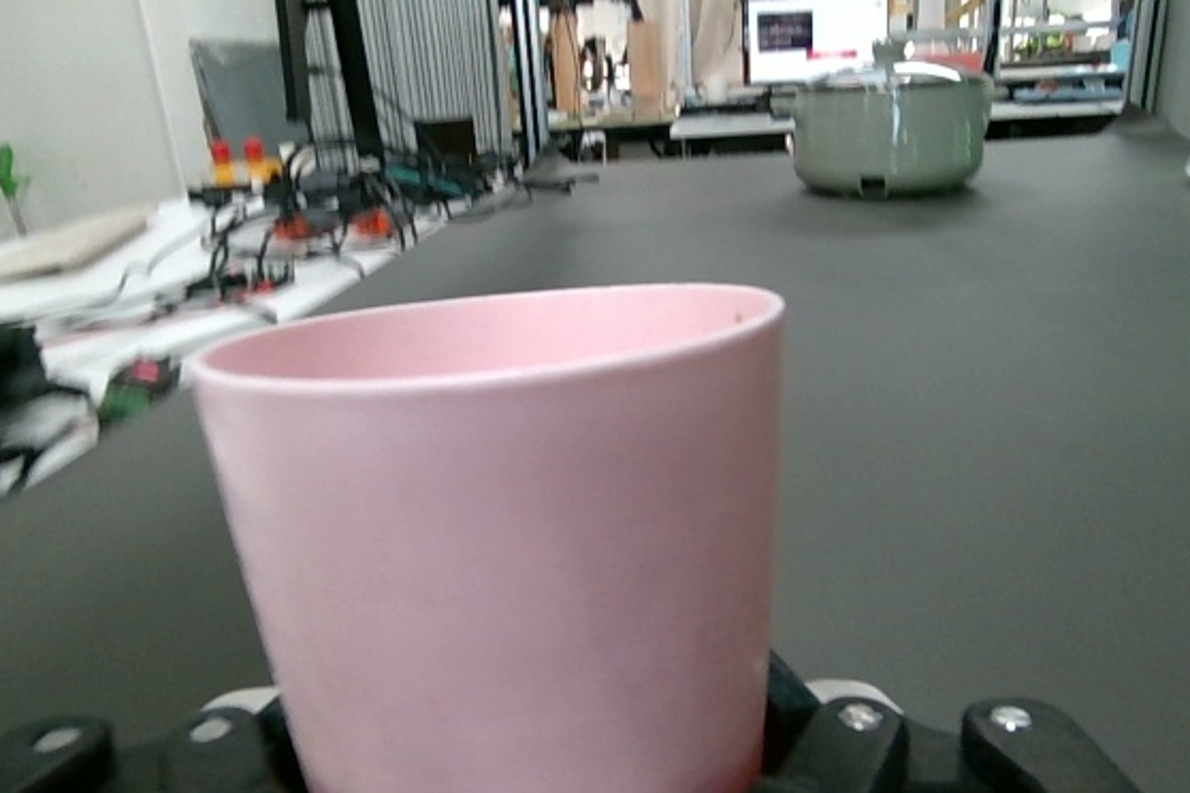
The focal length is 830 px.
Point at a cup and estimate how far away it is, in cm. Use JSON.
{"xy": [512, 559], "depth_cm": 9.4}
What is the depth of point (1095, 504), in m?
0.322
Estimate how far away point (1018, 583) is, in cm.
27.8
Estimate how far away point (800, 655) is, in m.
0.251
